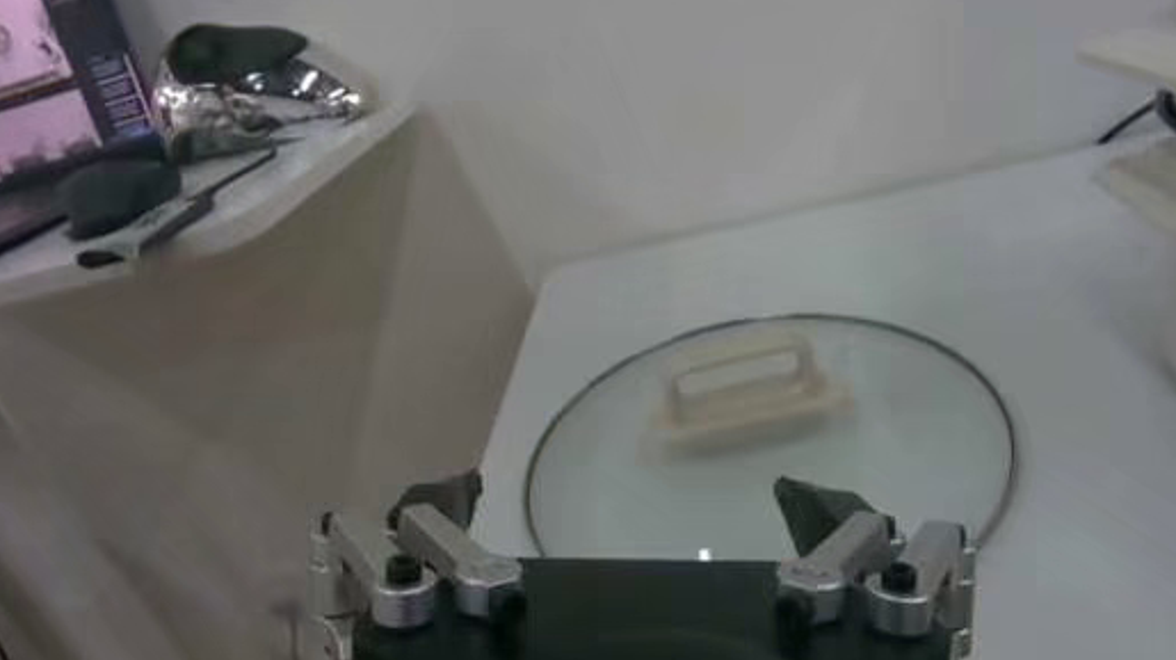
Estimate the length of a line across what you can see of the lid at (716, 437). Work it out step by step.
Actual size ≈ 28.3 cm
Endpoints: (544, 437), (1012, 437)
Size in the image = 1012 - 544 = 468 px
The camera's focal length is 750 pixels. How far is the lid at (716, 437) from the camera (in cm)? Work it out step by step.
Depth = focal length × actual size / size in the image = 750 × 28.3 / 468 = 45.4 cm
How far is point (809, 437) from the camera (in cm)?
44.4
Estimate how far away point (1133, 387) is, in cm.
40.7
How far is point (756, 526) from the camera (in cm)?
39.4
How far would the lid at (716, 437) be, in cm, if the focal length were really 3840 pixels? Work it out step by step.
Depth = focal length × actual size / size in the image = 3840 × 28.3 / 468 = 232.2 cm
